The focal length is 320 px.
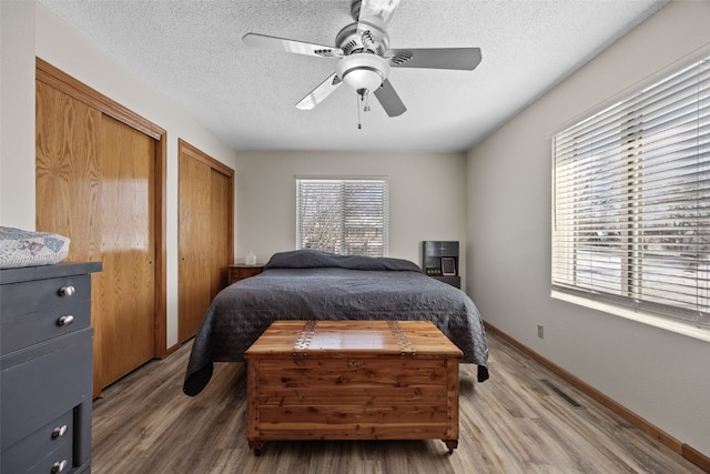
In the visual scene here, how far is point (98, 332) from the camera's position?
7.17ft

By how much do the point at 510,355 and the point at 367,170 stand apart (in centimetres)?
293

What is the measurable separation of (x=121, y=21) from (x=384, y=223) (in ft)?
11.4

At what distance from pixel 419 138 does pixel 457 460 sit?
338 cm

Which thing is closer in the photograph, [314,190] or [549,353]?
[549,353]

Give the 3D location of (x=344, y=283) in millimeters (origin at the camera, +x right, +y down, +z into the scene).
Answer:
(-85, 374, 2547)

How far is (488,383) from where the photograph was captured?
2.38 metres

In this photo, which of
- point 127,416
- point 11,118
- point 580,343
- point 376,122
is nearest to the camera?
point 11,118

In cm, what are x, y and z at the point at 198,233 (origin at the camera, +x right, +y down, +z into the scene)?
(-174, -4, 352)

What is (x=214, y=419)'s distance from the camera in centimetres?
190

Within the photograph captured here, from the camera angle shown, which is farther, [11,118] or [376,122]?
[376,122]

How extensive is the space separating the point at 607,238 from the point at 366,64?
1947 millimetres

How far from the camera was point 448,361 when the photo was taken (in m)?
1.55

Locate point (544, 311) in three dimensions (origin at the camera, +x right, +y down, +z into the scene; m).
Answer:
(1.64, 0.64, 2.75)

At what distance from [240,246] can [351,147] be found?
2144mm

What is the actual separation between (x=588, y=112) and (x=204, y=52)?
8.83 feet

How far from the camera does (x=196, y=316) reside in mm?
3525

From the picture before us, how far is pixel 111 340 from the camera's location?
230 cm

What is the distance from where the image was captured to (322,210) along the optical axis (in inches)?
182

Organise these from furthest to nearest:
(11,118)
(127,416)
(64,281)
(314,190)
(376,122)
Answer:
1. (314,190)
2. (376,122)
3. (127,416)
4. (11,118)
5. (64,281)

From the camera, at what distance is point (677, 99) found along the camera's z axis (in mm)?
1679

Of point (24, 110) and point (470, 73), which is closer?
point (24, 110)

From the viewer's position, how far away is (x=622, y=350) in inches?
76.9
